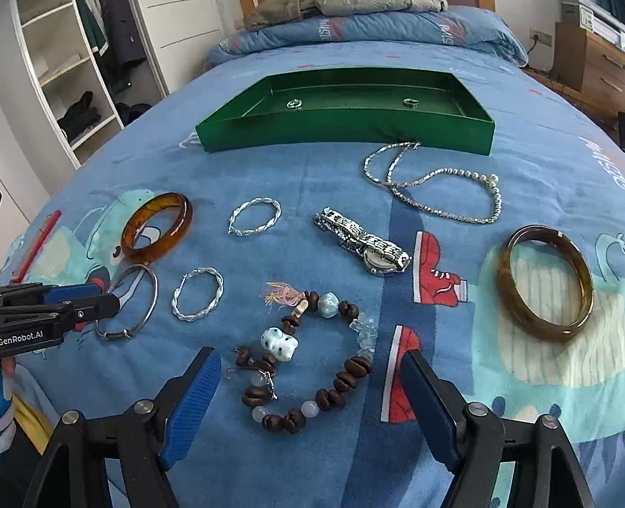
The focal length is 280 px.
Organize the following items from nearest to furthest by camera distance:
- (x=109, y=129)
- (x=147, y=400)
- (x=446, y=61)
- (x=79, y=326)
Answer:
(x=147, y=400), (x=79, y=326), (x=446, y=61), (x=109, y=129)

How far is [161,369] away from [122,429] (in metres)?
0.094

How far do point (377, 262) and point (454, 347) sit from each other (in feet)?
0.203

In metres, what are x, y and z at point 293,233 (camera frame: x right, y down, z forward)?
(-0.012, -0.013, 0.181)

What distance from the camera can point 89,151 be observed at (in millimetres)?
1213

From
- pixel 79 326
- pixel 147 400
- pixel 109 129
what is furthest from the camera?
pixel 109 129

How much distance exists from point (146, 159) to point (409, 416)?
1.405 feet

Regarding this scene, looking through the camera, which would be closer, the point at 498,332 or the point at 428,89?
the point at 498,332

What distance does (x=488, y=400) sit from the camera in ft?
0.316

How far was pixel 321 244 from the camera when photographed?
6.71 inches

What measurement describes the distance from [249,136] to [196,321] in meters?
0.195

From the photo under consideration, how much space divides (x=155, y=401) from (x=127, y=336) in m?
0.119

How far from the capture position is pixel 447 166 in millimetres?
201

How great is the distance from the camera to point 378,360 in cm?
12.1

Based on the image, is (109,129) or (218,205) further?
(109,129)

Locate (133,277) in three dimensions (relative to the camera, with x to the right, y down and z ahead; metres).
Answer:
(-0.148, 0.017, 0.196)

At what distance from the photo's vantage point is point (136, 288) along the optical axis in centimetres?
18.7

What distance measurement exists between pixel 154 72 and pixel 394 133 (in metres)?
1.604

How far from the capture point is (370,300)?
142mm

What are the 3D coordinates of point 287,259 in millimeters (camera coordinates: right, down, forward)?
(-15, 4, 168)

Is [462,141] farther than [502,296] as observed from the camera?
Yes

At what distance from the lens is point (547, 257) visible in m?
0.134

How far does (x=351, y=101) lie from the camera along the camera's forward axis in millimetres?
328
